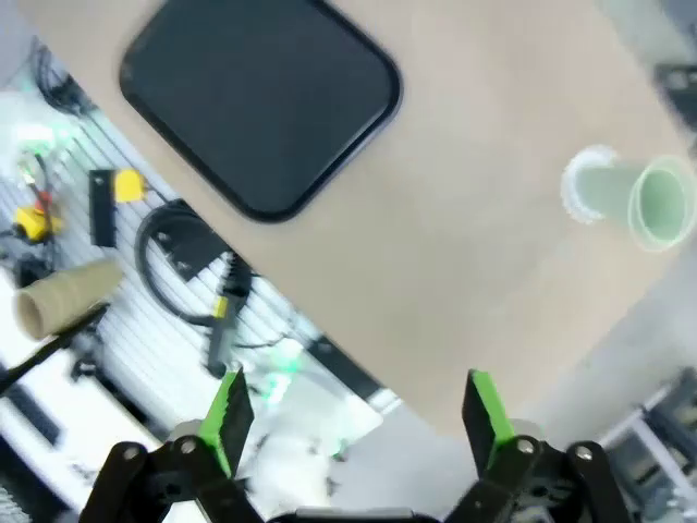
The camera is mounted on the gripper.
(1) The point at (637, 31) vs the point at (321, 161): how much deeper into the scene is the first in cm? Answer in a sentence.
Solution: The gap is 60 centimeters.
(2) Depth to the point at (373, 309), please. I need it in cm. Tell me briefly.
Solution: Somewhere near 51 centimeters.
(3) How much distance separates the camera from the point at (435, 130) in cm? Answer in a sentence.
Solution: The depth is 44 centimeters.
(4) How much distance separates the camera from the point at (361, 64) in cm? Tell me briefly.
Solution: 42 centimeters.
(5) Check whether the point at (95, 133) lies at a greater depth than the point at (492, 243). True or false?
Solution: true
